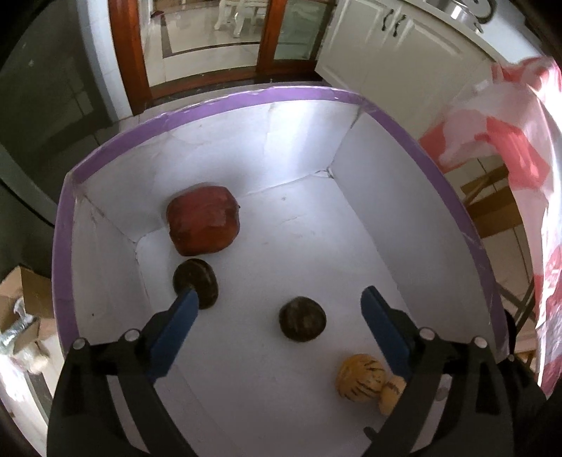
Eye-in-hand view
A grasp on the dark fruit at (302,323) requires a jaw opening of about 3.8 centimeters.
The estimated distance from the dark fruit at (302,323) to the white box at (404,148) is 16.5 centimeters.
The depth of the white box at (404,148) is 14.6 centimeters.
